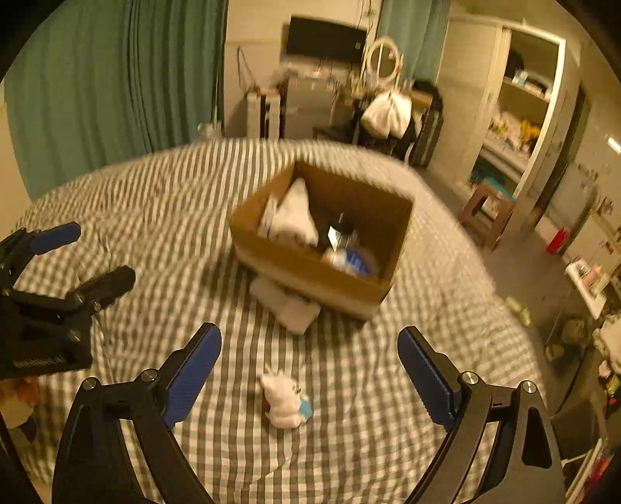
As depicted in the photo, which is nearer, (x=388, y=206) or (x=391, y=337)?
(x=391, y=337)

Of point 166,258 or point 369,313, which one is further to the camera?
point 166,258

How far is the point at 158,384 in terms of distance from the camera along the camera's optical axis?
2.50 inches

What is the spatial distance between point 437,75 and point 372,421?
306.5 cm

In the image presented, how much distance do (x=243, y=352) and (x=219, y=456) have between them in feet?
0.453

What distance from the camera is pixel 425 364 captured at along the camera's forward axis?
83 millimetres

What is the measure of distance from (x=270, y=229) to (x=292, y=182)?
103 millimetres

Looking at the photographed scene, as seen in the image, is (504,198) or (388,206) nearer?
(388,206)

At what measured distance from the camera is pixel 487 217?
5.084 ft

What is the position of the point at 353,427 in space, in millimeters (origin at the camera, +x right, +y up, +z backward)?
(49, -190, -221)

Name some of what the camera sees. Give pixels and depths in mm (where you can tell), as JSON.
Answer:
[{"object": "white cloth", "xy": [293, 219], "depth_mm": 363}, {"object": "wooden stool", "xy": [487, 214], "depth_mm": 1557}, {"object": "open cardboard box", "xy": [310, 271], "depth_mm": 276}, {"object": "grey checked bed cover", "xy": [174, 201], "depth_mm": 422}, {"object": "small white plush toy", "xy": [285, 401], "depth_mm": 215}, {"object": "monitor", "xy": [325, 39]}]

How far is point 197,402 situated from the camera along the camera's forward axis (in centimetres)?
21.8

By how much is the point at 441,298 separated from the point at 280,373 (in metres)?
0.278

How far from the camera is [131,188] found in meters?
0.441

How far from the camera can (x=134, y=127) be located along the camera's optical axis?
4.954ft

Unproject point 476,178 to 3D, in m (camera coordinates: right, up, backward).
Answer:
(1.712, 0.849, -1.921)

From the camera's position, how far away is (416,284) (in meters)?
0.366

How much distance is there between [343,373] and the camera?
0.872ft
